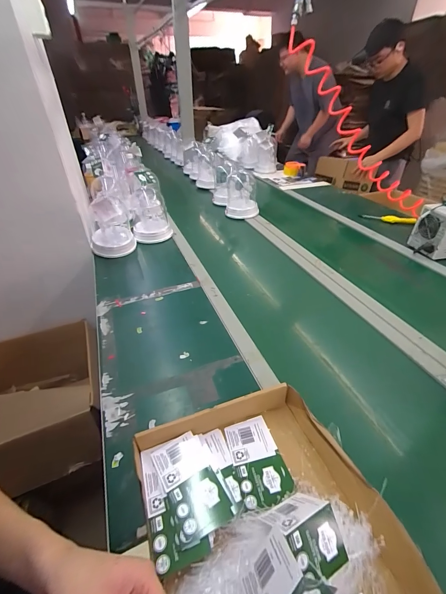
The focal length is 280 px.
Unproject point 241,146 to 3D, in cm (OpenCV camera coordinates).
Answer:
(14.1, -112.2, 208.8)

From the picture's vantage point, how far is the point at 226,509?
37.2cm

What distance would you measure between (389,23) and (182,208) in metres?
1.787

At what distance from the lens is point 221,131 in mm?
2461

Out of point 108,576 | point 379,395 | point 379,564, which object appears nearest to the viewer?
point 108,576

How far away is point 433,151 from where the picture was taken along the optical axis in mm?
1557

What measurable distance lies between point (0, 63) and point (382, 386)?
130.4 cm

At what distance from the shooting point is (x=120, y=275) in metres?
0.912

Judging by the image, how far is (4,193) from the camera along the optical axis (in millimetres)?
886

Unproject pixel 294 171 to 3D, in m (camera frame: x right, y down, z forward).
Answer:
(0.485, -0.854, 1.910)

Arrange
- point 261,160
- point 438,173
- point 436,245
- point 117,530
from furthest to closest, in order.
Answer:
point 261,160 > point 438,173 > point 436,245 > point 117,530

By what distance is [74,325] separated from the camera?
3.907 feet

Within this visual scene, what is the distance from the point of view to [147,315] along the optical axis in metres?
0.739

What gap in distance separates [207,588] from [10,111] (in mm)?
1090

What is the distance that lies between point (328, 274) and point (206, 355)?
50.3cm

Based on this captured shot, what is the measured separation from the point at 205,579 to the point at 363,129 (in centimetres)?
236.8

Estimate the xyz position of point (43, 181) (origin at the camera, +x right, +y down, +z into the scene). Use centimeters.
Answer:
(-56.7, -36.5, 88.4)

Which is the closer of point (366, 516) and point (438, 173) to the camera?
point (366, 516)

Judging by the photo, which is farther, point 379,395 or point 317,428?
point 379,395

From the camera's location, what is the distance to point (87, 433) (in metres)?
0.753

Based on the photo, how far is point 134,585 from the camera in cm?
25.7

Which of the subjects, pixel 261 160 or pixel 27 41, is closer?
pixel 27 41

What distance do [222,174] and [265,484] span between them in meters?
1.431
